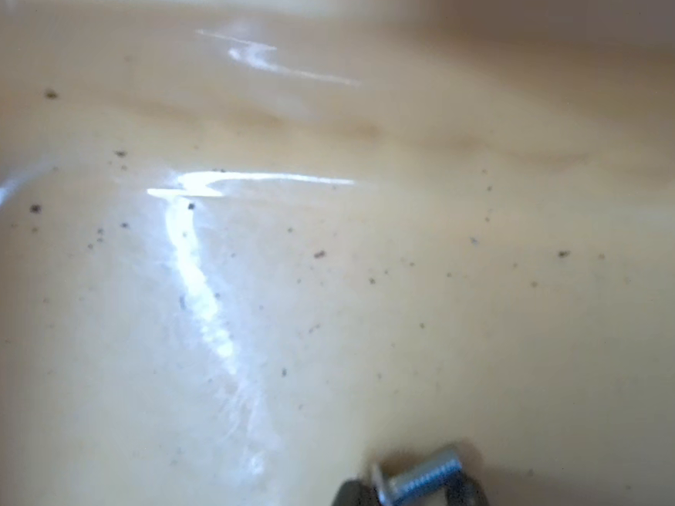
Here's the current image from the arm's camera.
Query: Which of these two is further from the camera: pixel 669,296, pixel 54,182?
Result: Pixel 54,182
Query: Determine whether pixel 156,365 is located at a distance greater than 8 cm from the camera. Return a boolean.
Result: True
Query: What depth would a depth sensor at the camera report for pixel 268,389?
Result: Approximately 10.2 cm
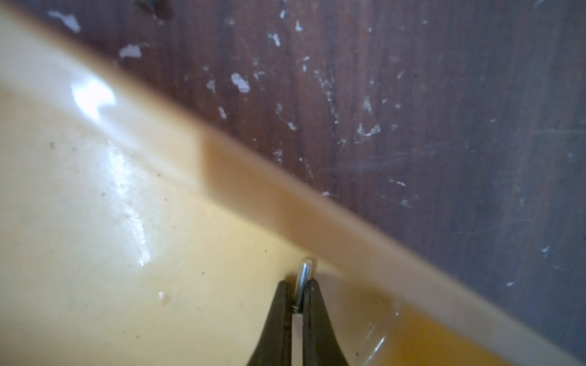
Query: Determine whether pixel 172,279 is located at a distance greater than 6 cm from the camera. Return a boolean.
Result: True
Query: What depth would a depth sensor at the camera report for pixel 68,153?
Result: Approximately 7.7 cm
